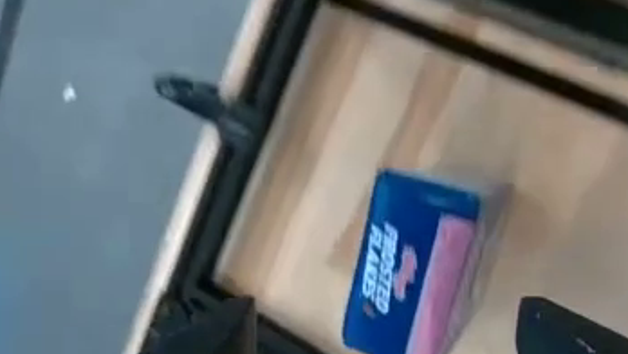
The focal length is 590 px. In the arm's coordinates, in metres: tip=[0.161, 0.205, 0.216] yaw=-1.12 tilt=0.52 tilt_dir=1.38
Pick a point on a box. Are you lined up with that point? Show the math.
Box: at (432, 221)
Going straight down, the gripper lands at: (537, 239)
Offset right in the picture ~ -0.022 m
Offset up in the picture ~ 0.015 m
Picture right, in the arm's axes = (cos(yaw), sin(yaw)) = (cos(-1.12), sin(-1.12)) = (0.436, -0.900)
Picture up, in the arm's axes = (-sin(yaw), cos(yaw)) = (0.900, 0.436)
Move = offset right * picture right + offset up * picture up = -0.022 * (0.436, -0.900) + 0.015 * (0.900, 0.436) = (0.004, 0.026) m
New position = tip + move = (0.161, 0.205) + (0.004, 0.026) = (0.165, 0.231) m
Length of the move = sqrt(0.004**2 + 0.026**2) = 0.026 m
Lined up (within 0.02 m)? 0.026 >= 0.02, so no
